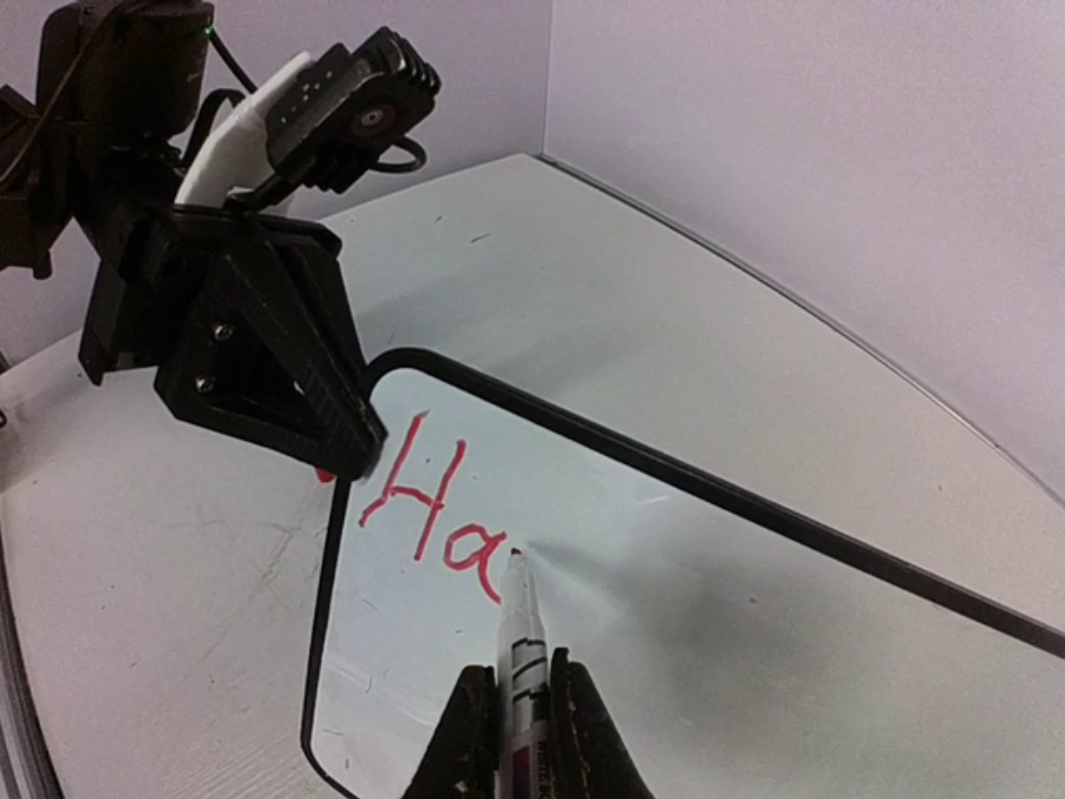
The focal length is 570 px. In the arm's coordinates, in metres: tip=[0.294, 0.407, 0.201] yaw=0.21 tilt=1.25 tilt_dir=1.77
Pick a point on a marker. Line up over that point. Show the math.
Marker: pixel (518, 601)
Going straight down, the gripper lands at: (507, 797)
Offset right in the image ≈ -0.002 m
Offset up in the image ≈ 0.024 m
Image right, in the arm's axes = (cos(yaw), sin(yaw)) = (cos(0.21), sin(0.21)) = (0.978, 0.208)
Image up, in the arm's axes = (-sin(yaw), cos(yaw)) = (-0.208, 0.978)
Move = offset right × image right + offset up × image up = -0.002 × (0.978, 0.208) + 0.024 × (-0.208, 0.978) = (-0.007, 0.023) m
Target = tip + move = (0.294, 0.407) + (-0.007, 0.023) = (0.287, 0.430) m
Distance to move = √((-0.007)² + 0.023²) = 0.024 m
Lined up to begin with (within 0.02 m)? 0.024 ≥ 0.02, so no
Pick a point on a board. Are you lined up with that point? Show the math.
Board: pixel (749, 633)
Going straight down, the gripper lands at: (507, 797)
Offset right in the image ≈ 0.056 m
Offset up in the image ≈ 0.020 m
Image right, in the arm's axes = (cos(yaw), sin(yaw)) = (cos(0.21), sin(0.21)) = (0.978, 0.208)
Image up, in the arm's axes = (-sin(yaw), cos(yaw)) = (-0.208, 0.978)
Move = offset right × image right + offset up × image up = 0.056 × (0.978, 0.208) + 0.020 × (-0.208, 0.978) = (0.051, 0.031) m
Target = tip + move = (0.294, 0.407) + (0.051, 0.031) = (0.345, 0.438) m
Distance to move = √(0.051² + 0.031²) = 0.060 m
Lined up (within 0.02 m)? 0.060 ≥ 0.02, so no
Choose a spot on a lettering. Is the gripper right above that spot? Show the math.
Lettering: pixel (430, 508)
Going straight down, the gripper lands at: (507, 797)
Offset right in the image ≈ -0.027 m
Offset up in the image ≈ 0.064 m
Image right, in the arm's axes = (cos(yaw), sin(yaw)) = (cos(0.21), sin(0.21)) = (0.978, 0.208)
Image up, in the arm's axes = (-sin(yaw), cos(yaw)) = (-0.208, 0.978)
Move = offset right × image right + offset up × image up = -0.027 × (0.978, 0.208) + 0.064 × (-0.208, 0.978) = (-0.040, 0.057) m
Target = tip + move = (0.294, 0.407) + (-0.040, 0.057) = (0.254, 0.464) m
Distance to move = √((-0.040)² + 0.057²) = 0.070 m
Lined up (within 0.02 m)? 0.070 ≥ 0.02, so no
